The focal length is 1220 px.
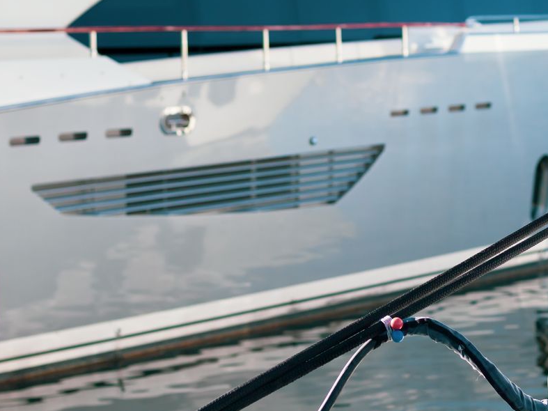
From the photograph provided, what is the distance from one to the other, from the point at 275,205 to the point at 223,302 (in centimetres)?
79

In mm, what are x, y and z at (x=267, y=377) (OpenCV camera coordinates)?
(-11, 294, 2085)

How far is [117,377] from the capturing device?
7.57 m

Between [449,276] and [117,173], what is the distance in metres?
5.81

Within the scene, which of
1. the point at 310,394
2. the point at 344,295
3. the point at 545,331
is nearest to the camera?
the point at 310,394

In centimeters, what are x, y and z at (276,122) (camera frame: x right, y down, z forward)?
(2, -58, 868)

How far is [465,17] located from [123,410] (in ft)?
18.2

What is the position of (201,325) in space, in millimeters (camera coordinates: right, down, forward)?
(-502, 839, 8572)

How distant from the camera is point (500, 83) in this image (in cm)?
998

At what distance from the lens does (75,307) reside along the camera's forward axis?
26.1ft

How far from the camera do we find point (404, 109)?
30.6ft

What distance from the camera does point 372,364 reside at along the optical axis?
23.4ft

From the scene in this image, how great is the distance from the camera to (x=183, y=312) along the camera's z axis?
27.8 feet

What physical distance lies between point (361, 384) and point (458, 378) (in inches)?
21.1

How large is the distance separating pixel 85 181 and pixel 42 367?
3.96 feet

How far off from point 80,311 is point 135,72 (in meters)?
1.63

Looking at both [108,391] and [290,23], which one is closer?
[108,391]

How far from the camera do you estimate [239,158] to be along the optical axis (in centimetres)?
856

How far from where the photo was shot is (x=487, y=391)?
20.6 ft

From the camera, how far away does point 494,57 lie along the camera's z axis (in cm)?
990

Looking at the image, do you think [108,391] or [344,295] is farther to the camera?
[344,295]

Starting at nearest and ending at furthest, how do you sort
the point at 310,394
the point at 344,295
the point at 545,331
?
the point at 310,394, the point at 545,331, the point at 344,295
